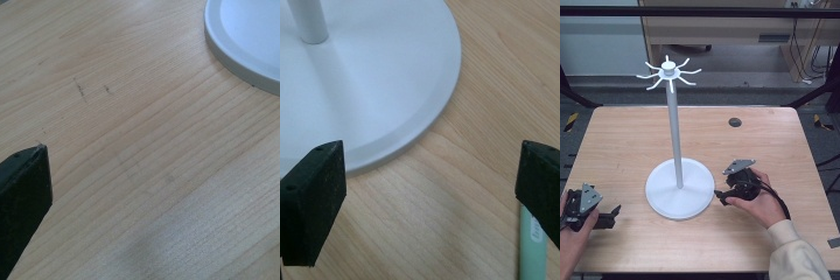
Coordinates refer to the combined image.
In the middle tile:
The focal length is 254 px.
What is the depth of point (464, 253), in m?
0.137
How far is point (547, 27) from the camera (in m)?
0.215
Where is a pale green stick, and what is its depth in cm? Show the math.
Location: (532, 247)
Endpoints: (519, 242), (546, 242)
Size in the image = 546 − 519 = 27 px
True size ≈ 1.5 cm
Depth = focal length × true size ÷ size in the image = 254 × 1.5 ÷ 27 = 14.1 cm
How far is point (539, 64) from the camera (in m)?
0.197
